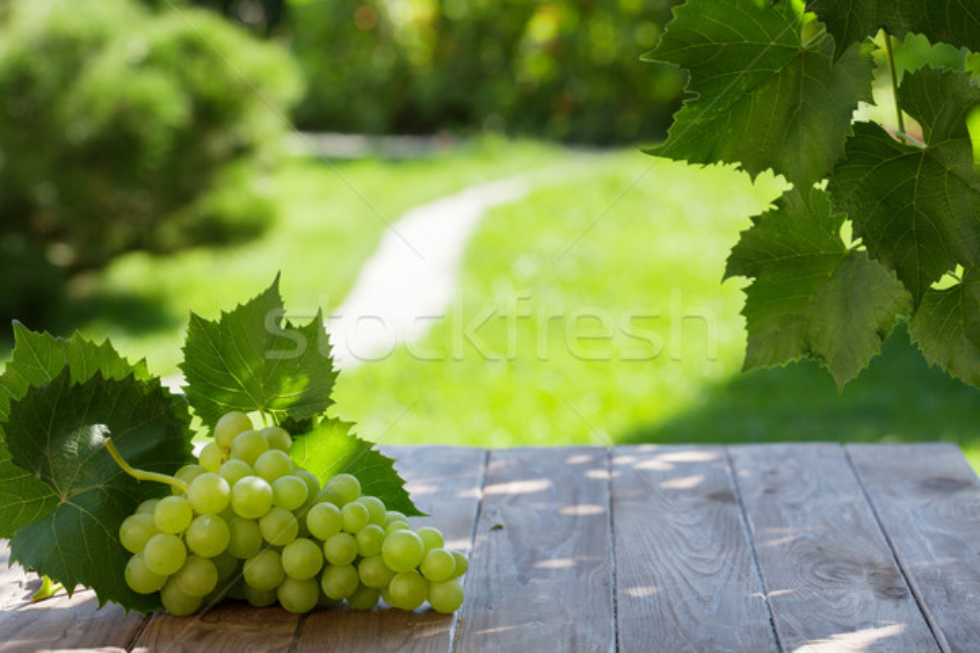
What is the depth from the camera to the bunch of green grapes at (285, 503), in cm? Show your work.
Edge pixels: (125, 566), (468, 564)
Real size across the view: about 17.5 cm
Size in the image = sqrt((468 - 125)^2 + (566 - 564)^2) = 343 px
Focal length: about 2810 px
Depth = focal length * real size / size in the image = 2810 * 17.5 / 343 = 143.4 cm
